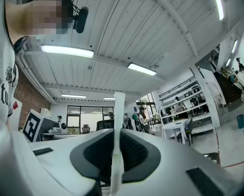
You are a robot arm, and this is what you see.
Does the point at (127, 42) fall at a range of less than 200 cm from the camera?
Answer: yes
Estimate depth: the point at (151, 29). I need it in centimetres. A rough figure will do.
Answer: From where the picture was taken, the point at (151, 29) is about 107 cm away.
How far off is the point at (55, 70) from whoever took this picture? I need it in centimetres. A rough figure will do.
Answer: The point at (55, 70) sits 161 cm from the camera.
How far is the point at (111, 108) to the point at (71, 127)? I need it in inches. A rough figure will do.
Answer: Taking depth into account, the point at (111, 108) and the point at (71, 127) are 115 in apart.
